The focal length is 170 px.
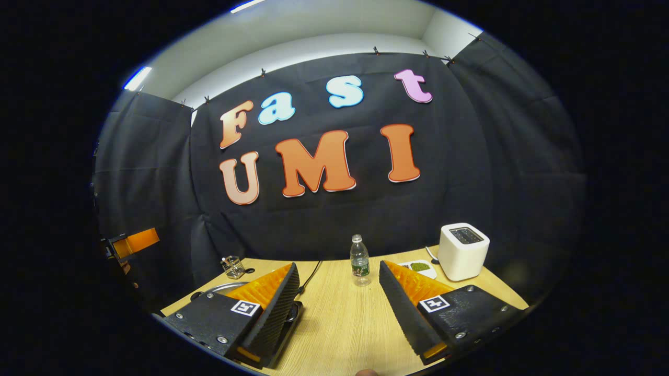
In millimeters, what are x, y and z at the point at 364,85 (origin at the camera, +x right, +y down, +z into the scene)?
(147, -621, 683)

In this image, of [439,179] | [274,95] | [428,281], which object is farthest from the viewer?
[274,95]

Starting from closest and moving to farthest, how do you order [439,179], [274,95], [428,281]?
[428,281] < [439,179] < [274,95]

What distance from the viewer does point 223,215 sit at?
81.4 cm

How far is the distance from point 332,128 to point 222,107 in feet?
2.610

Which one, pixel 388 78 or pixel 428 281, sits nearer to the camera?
pixel 428 281

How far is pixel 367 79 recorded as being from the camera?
26.72 inches

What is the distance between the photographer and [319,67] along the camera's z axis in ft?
2.314

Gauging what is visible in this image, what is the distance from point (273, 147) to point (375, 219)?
0.613m

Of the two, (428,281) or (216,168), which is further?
(216,168)

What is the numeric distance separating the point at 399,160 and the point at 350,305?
659 mm

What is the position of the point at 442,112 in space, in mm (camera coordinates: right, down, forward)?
(551, -469, 633)

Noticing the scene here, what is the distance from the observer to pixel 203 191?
2.676 ft

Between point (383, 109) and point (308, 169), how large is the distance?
0.481 m

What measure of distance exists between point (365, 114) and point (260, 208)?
2.391ft

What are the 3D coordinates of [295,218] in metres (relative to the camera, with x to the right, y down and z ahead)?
(-0.189, 0.138, 0.765)

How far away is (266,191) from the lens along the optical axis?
0.769m

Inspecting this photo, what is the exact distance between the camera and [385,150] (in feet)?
2.261

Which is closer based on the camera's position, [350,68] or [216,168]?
[350,68]

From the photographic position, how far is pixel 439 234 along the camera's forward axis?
674 mm

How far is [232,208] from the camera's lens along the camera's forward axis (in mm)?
801

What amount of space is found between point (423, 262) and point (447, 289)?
21.18 inches

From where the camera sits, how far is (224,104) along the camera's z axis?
77.1 centimetres
